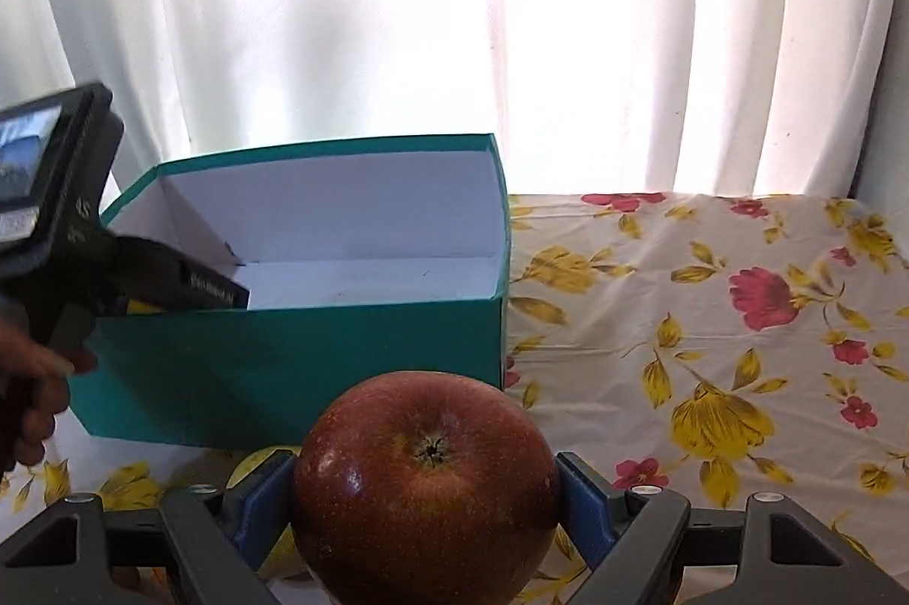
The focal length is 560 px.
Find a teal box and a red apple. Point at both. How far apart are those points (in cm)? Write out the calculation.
Teal box: at (370, 252), depth ≈ 46.4 cm
Red apple: at (424, 481), depth ≈ 10.4 cm
Difference across the image ≈ 10.2 cm
Depth difference = 46.4 - 10.4 = 36.0 cm
Distance = sqrt(difference across the image^2 + depth difference^2) = sqrt(10.2^2 + 36.0^2) = 37.4 cm
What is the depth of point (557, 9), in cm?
41.5
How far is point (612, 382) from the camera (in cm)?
33.5
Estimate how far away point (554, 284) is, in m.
0.42
